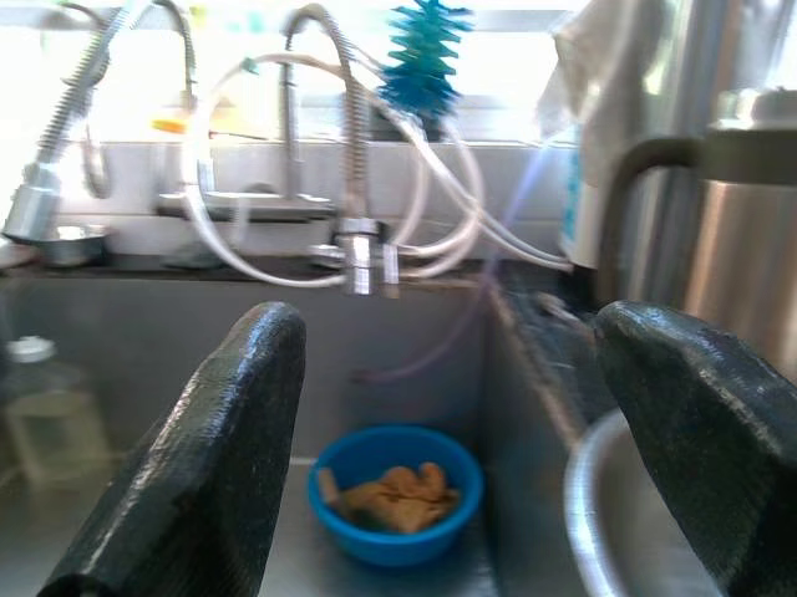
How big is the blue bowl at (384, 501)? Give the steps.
Real span ≈ 14.8 cm
Endpoints: (348, 551), (436, 431)
Apparent span = √((436 - 348)² + (551 - 431)²) = 149 px
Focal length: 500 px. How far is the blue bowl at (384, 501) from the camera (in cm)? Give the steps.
Depth = focal length × real span / apparent span = 500 × 14.8 / 149 = 49.7 cm
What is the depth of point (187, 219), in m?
0.512
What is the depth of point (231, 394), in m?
0.065
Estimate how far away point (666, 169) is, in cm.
27.4
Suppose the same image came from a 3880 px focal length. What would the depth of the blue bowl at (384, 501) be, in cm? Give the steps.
Depth = focal length × real span / apparent span = 3880 × 14.8 / 149 = 385.4 cm
